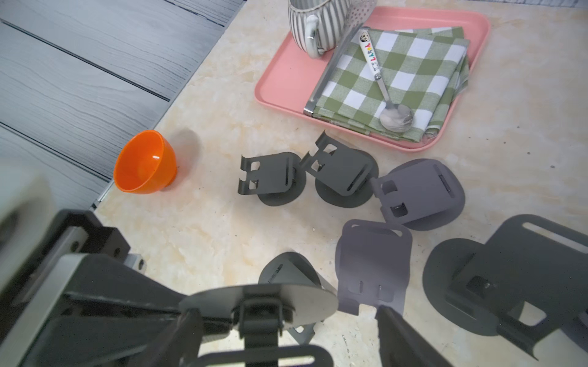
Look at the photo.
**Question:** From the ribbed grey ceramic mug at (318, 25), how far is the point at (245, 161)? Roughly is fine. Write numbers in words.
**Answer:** Two hundred fifteen millimetres.

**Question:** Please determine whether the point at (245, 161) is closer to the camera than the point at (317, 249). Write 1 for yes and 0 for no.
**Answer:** 0

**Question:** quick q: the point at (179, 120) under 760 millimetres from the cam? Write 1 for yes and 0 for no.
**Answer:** 1

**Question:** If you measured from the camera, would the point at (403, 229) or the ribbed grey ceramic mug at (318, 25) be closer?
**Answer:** The point at (403, 229).

